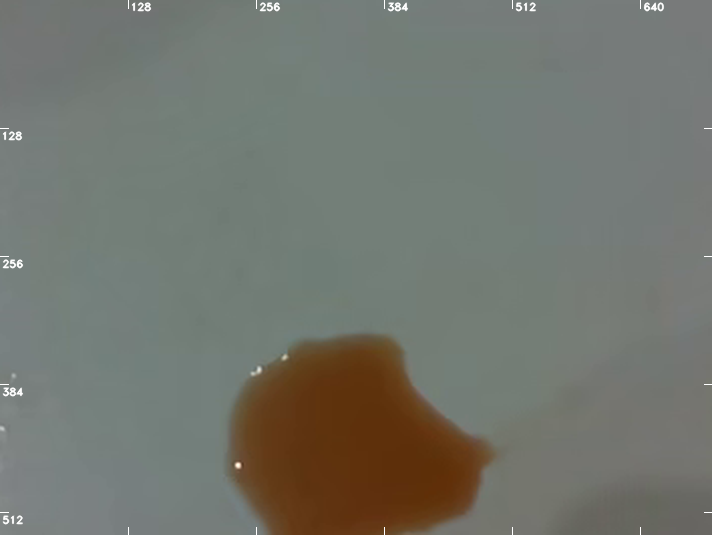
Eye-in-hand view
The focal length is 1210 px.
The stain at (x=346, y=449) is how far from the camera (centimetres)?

21.8 cm

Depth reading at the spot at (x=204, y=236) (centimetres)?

22.3 cm

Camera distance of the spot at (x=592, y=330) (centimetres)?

22.7 cm

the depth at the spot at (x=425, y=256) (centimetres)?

22.6 cm

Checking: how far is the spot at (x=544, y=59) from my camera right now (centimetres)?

23.7 cm

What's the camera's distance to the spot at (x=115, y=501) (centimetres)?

21.1 cm

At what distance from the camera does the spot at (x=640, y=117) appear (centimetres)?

23.7 cm

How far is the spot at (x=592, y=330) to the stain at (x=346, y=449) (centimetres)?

5.1 cm

